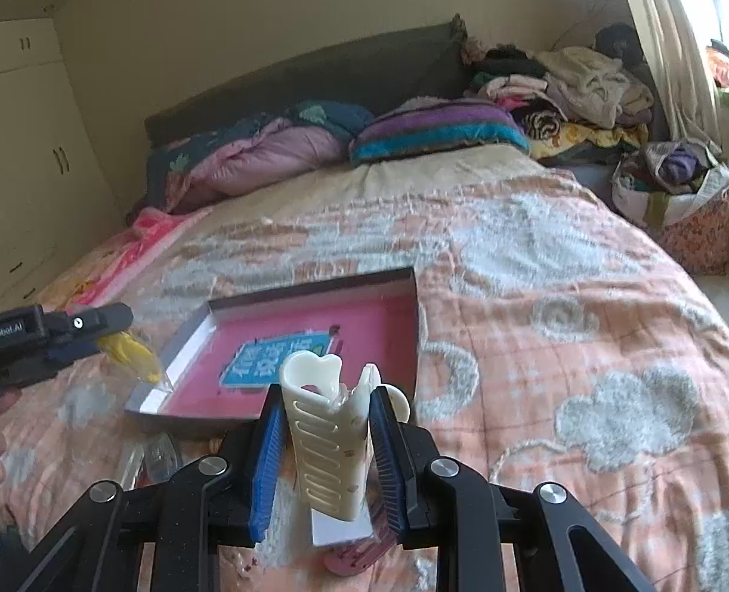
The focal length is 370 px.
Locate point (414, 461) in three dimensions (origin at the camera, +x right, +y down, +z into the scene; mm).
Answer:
(13, 40, 82)

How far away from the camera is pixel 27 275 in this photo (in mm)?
1661

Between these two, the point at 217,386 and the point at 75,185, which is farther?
the point at 75,185

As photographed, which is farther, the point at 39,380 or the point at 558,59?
the point at 558,59

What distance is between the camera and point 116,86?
197.8cm

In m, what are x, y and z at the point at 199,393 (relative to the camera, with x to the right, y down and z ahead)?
(-0.185, 0.111, 0.374)

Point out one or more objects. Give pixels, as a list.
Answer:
- shallow box (411,297)

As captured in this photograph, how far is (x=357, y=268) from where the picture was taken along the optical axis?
21.98 inches

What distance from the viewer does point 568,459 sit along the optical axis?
22.0cm

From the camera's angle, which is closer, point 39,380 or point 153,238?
point 39,380

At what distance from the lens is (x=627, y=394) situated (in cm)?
24.3

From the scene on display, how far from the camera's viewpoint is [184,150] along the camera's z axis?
134.4 cm

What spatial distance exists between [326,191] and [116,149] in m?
2.366

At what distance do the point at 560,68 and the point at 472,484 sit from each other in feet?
6.418

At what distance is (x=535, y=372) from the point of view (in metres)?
0.294

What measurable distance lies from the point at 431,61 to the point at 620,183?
121.4cm

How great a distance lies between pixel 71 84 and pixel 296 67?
205.4cm

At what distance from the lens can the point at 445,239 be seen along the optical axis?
1.868ft
